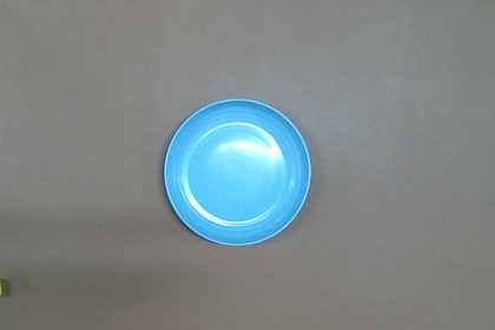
Query: From this vantage point, how far off is the blue plate?
a: 24.7 inches
b: 40.8 inches
Result: a
Query: I'd like to know the width of the blue plate.
a: 16.2 inches
b: 7.7 inches
c: 5.3 inches
d: 11.2 inches
Result: b
